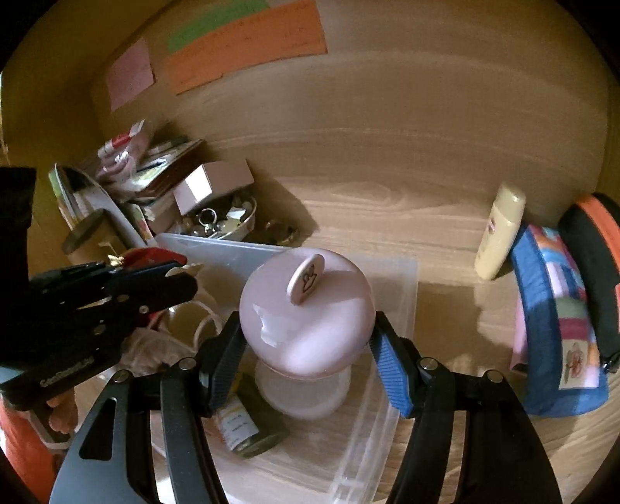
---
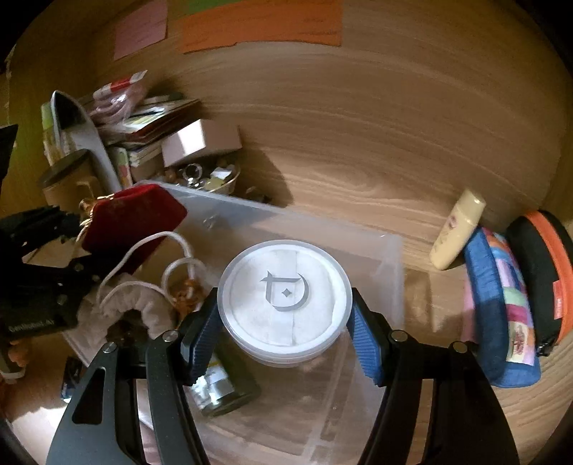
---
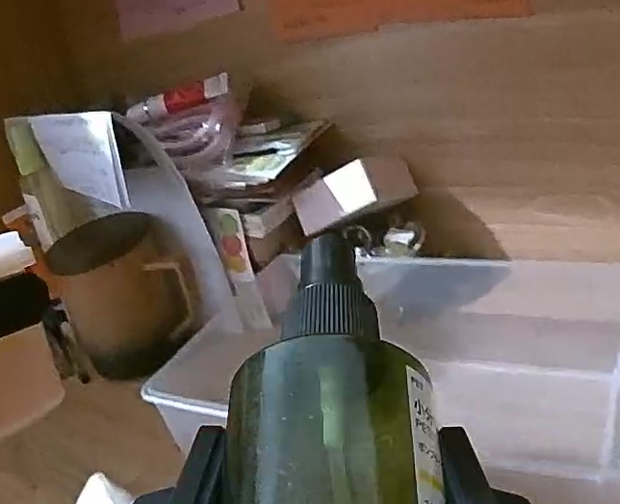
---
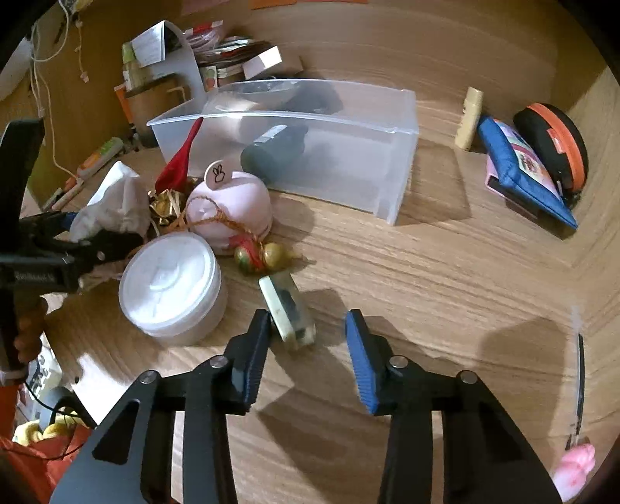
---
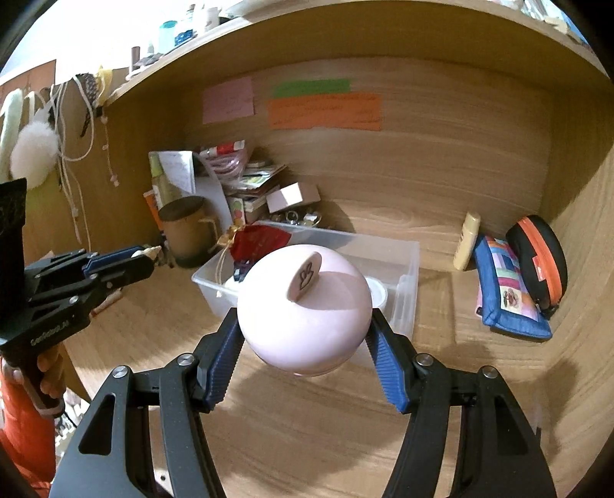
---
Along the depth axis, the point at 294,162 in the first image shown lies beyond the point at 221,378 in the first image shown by 0.176m.
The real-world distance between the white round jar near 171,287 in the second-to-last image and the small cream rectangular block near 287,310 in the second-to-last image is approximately 0.063m.
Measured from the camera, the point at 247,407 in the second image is 0.121m away.
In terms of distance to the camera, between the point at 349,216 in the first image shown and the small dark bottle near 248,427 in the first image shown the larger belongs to the point at 349,216 in the first image shown.
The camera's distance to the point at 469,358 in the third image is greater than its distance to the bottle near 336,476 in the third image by 0.305m.
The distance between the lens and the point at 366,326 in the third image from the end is 0.115m.
